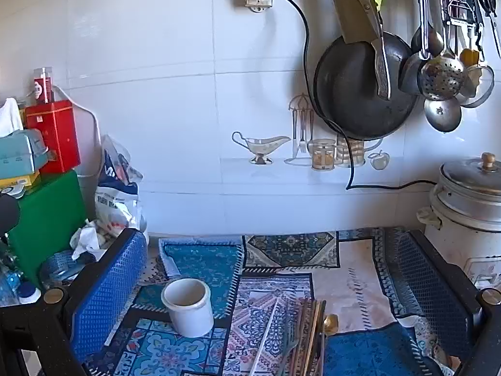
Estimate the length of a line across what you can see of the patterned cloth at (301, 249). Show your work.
Actual span ~ 23.4 cm
Endpoints: (246, 250), (337, 249)
Span in the image = sqrt((337 - 246)**2 + (250 - 249)**2) = 91 px
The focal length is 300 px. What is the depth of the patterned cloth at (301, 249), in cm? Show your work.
Distance from the camera = focal length * actual span / span in the image = 300 * 23.4 / 91 = 77.1 cm
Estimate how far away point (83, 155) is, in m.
0.722
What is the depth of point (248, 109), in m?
0.664
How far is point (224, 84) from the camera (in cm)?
65.1
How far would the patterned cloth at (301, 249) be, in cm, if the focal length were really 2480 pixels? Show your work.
Distance from the camera = focal length * actual span / span in the image = 2480 * 23.4 / 91 = 637.7 cm
